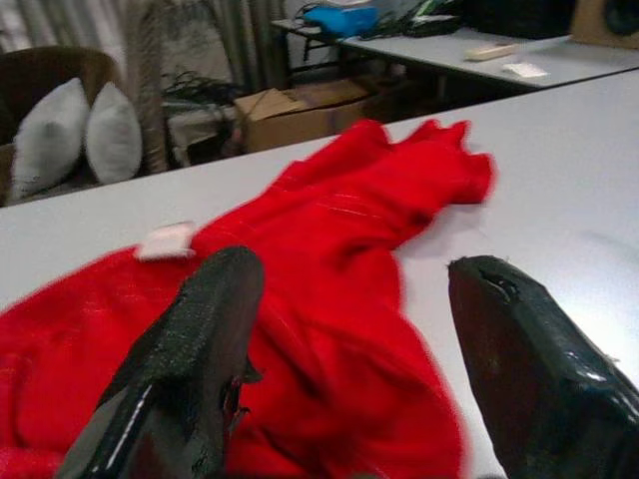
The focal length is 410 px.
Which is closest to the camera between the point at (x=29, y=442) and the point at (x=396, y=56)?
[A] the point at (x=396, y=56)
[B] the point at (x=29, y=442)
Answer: [B] the point at (x=29, y=442)
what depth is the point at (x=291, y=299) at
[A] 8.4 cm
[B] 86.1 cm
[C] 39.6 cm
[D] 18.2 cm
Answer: [D] 18.2 cm
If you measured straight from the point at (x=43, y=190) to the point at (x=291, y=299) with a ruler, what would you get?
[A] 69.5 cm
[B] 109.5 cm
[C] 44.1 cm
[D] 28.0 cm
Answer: [B] 109.5 cm
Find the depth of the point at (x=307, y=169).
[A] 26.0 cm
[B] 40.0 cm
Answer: [B] 40.0 cm
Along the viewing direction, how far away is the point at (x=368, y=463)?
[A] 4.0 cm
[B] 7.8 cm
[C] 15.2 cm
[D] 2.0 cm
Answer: [C] 15.2 cm
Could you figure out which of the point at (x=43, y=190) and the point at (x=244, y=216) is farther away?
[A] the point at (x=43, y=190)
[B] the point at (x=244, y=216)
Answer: [A] the point at (x=43, y=190)
